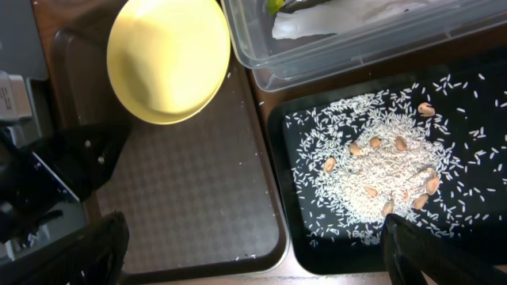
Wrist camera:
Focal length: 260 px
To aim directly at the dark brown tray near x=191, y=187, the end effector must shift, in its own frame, down.
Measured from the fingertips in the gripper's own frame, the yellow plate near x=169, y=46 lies 113 mm left, 44 mm up and 298 mm forward.
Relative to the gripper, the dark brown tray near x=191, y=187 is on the left.
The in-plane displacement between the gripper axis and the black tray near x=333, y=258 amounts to 94 mm right and 173 mm down.
